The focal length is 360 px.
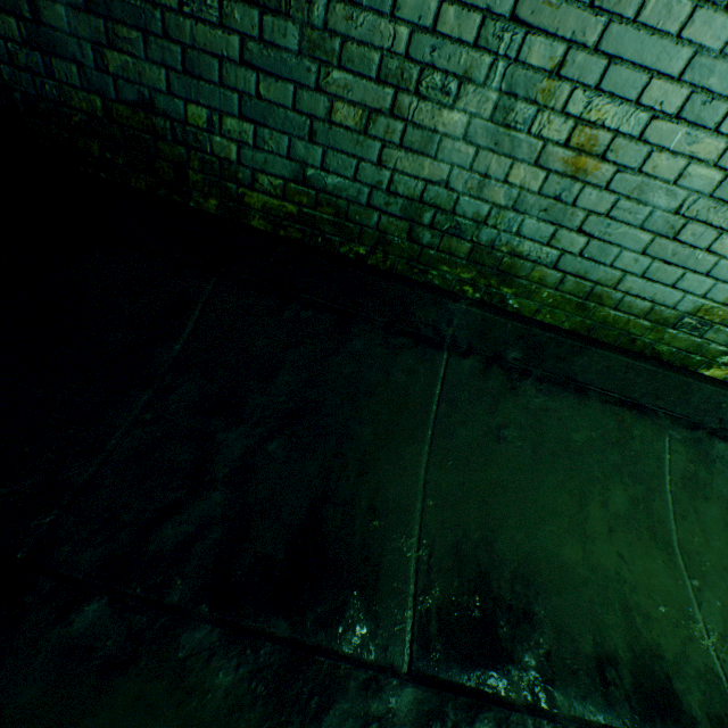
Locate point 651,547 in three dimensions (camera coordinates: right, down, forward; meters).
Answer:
(1.32, 0.85, 1.68)

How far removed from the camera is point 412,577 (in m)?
1.36

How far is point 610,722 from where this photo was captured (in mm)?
1204

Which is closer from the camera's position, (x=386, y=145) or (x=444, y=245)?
(x=386, y=145)

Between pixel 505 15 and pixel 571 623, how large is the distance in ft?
7.25

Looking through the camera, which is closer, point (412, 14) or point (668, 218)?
point (412, 14)

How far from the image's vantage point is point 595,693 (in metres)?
1.25

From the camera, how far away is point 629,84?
130 centimetres

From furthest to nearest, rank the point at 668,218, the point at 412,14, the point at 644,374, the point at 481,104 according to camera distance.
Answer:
the point at 644,374
the point at 668,218
the point at 481,104
the point at 412,14

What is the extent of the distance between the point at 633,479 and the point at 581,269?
1081 millimetres

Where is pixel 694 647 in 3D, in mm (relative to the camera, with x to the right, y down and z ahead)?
(1309, 1124, 1441)

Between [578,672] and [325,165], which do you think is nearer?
[578,672]

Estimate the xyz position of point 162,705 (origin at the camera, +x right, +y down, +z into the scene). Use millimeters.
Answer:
(-587, 993, 1058)

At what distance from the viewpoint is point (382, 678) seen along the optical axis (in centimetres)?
123

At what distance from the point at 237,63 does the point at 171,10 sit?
0.28 meters

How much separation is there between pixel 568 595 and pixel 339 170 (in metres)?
2.03

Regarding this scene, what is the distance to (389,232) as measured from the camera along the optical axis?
69.8 inches

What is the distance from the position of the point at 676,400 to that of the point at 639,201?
3.70 ft

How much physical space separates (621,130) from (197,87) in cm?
171

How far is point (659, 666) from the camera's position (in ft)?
4.47

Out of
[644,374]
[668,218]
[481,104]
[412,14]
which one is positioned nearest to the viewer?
[412,14]

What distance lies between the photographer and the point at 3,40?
5.04ft

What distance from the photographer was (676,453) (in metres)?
1.91
